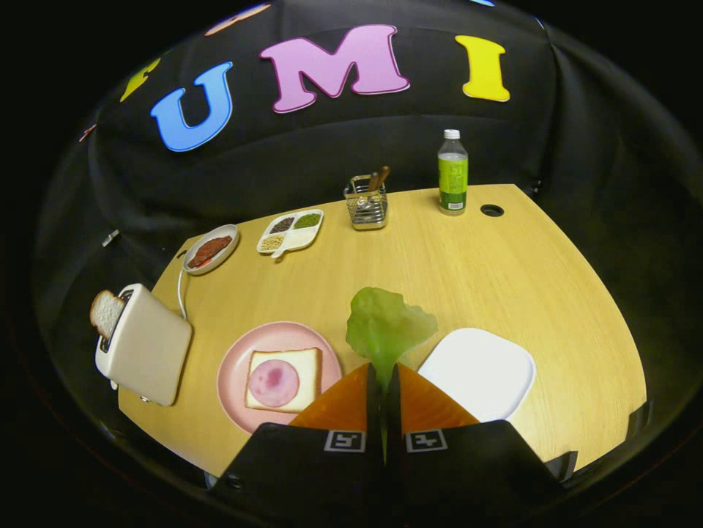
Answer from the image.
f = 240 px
Q1. Answer this for the image: the white tray seen at column 482, row 370 closer to the camera than the green-labelled bottle seen at column 452, row 174?
[1] No [2] Yes
A1. 2

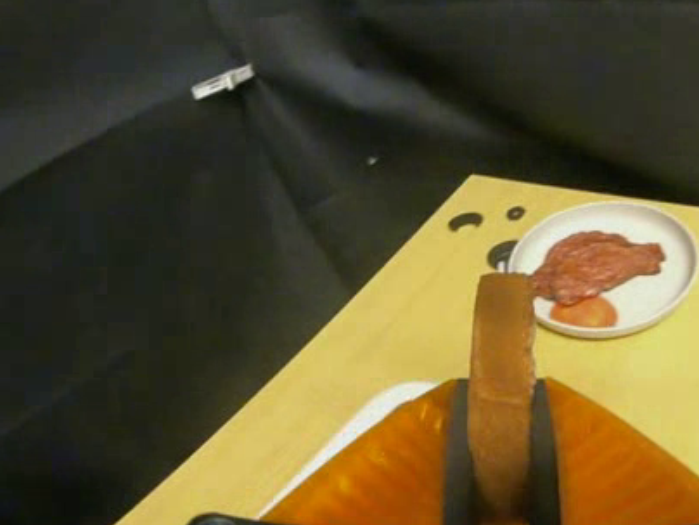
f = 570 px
Q2. Answer this for the image: pixel column 352, row 136 closer to the camera than the round white plate seen at column 660, row 279?
[1] Yes [2] No
A2. 2

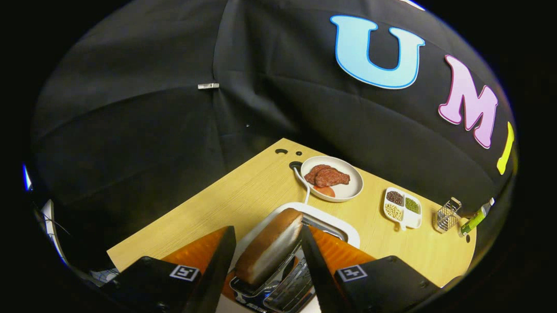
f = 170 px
Q3. Answer this for the image: the white toaster seen at column 338, row 230 closer to the camera than the white plate seen at column 355, row 187?
[1] Yes [2] No
A3. 1

